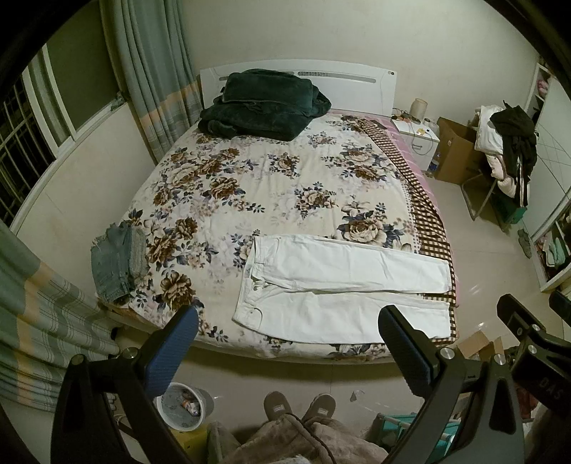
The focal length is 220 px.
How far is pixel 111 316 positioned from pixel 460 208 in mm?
2861

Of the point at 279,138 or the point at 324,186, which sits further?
the point at 279,138

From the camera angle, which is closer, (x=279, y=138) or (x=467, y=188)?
(x=279, y=138)

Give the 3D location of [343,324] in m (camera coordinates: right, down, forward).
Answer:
(0.197, 0.285, 0.711)

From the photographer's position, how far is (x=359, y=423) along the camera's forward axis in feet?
2.64

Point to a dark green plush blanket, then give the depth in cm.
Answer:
(260, 104), 126.6 cm

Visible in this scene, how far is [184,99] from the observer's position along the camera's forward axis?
148.0 centimetres

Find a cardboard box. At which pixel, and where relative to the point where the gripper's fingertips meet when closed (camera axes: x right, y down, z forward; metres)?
(456,150), offset (1.599, -0.905, 1.341)

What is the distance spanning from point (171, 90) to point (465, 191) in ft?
9.68

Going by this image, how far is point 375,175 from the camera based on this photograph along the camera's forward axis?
1.09 m

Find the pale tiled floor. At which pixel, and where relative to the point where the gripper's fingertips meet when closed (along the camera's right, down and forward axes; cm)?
(474, 250), offset (163.0, 2.7, 125.7)

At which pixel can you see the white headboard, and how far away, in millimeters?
(357, 85), 1455 millimeters

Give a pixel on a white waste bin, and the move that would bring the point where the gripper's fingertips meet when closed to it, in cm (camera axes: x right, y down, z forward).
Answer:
(186, 407), offset (-50.1, 78.4, 64.9)

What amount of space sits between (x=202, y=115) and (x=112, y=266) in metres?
1.15

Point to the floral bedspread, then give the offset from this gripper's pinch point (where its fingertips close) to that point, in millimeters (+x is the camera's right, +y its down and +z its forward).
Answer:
[249, 171], offset (-199, -416, 992)

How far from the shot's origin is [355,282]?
0.77 m

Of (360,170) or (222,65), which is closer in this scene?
(360,170)

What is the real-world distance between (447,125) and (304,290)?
6.836 ft

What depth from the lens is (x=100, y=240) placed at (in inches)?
30.55

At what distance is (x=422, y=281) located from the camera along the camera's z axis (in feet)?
2.48

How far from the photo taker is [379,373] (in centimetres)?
94.9

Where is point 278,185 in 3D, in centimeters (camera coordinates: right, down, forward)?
(-4.1, -28.6, 106.4)

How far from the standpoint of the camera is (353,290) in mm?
765
